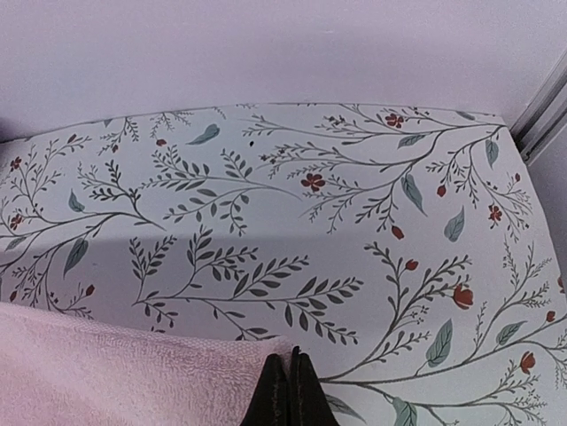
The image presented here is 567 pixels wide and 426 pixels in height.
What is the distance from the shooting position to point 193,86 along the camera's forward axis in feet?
0.720

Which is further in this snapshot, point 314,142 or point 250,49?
point 314,142

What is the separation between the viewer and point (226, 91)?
0.227 meters

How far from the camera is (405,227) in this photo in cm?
18.9

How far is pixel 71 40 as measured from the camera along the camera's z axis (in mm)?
162

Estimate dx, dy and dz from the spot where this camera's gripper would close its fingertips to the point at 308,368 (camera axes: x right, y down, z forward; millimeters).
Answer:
(6, -6, -14)

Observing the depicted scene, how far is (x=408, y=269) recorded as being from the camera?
0.578ft

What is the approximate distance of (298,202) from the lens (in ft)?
0.649

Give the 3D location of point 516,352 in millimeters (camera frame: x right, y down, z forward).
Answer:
(155, 95, 146)

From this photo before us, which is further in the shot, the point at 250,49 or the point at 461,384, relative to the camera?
the point at 250,49

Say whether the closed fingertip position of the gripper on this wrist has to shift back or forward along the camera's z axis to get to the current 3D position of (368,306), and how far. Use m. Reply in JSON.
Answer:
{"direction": "forward", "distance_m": 0.074}

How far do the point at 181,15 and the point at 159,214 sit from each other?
0.447 ft

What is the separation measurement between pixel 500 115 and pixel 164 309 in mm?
334

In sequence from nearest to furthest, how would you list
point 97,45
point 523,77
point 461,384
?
point 461,384, point 97,45, point 523,77

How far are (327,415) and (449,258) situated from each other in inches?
6.15

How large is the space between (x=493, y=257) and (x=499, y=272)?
11 millimetres

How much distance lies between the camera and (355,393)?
0.145 meters

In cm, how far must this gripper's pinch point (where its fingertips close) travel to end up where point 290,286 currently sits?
8.1

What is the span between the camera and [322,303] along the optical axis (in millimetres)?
169

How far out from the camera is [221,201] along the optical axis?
199mm

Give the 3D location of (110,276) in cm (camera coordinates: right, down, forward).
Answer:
(-11.6, 4.4, 17.5)

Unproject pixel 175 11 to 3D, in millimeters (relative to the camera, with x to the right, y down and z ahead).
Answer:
(-72, -131, 160)

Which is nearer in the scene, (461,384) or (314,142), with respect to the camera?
(461,384)

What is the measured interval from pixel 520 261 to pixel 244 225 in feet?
0.665

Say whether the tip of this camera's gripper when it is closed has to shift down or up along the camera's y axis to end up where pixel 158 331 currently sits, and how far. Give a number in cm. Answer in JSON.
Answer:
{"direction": "down", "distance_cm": 2.0}

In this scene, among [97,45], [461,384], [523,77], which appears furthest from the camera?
[523,77]

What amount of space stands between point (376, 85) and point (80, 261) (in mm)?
262
